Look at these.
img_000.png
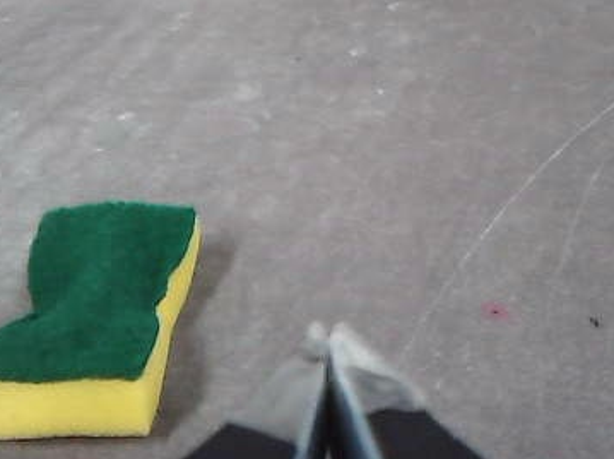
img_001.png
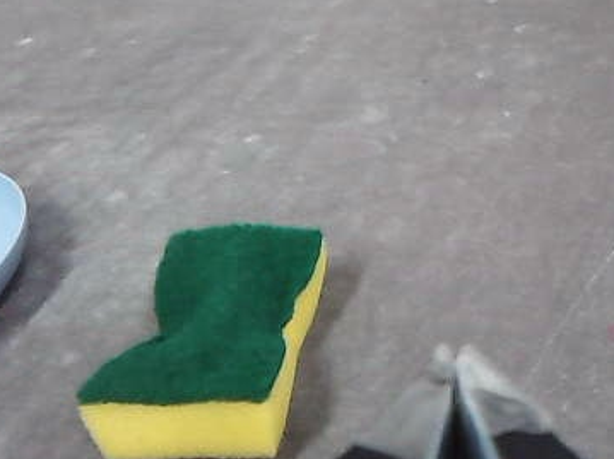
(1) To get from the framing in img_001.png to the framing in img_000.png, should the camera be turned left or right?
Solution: Right.
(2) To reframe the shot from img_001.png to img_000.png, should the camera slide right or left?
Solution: Right.
